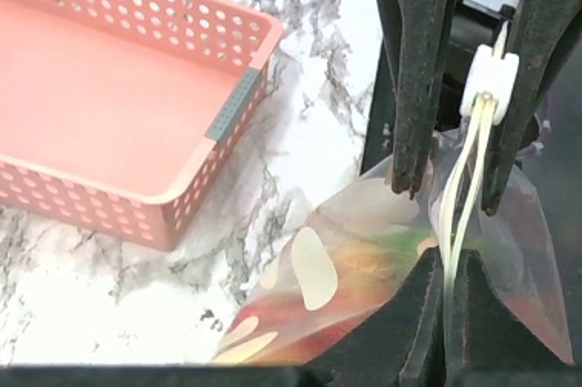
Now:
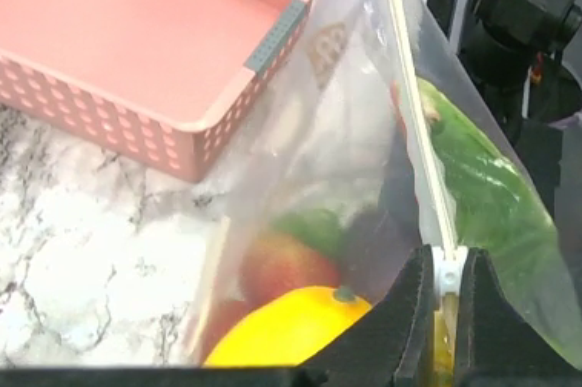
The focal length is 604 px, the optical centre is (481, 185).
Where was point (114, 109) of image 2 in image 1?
[84, 191]
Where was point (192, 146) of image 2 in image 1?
[162, 217]
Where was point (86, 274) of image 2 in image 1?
[71, 349]
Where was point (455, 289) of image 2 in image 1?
moved
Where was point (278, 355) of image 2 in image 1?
out of view
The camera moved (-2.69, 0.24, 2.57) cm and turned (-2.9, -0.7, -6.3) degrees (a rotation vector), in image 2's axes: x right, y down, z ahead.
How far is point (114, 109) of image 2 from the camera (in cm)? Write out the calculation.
Same point in image 1: (84, 191)
Lens distortion: small
Without the rotation = (84, 191) rotated by (2.9, 0.7, 6.3) degrees = (97, 118)
Shift in x = 97 - 114 = -17 px
Pixels from centre = 97 - 481 = -384 px
Depth = (focal length * move right - pixels from centre * move ahead) / shift = (604 * (-2.69) - (-384) * 2.57) / (-17) = (-1624.76 - (-986.88)) / (-17) = -637.88 / (-17) = 37.5 cm
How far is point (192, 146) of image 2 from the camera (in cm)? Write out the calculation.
Same point in image 1: (162, 217)
Lens distortion: small
Without the rotation = (162, 217) rotated by (2.9, 0.7, 6.3) degrees = (171, 152)
Shift in x = 171 - 192 = -21 px
Pixels from centre = 171 - 481 = -310 px
Depth = (focal length * move right - pixels from centre * move ahead) / shift = (604 * (-2.69) - (-310) * 2.57) / (-21) = (-1624.76 - (-796.7)) / (-21) = -828.06 / (-21) = 39.4 cm
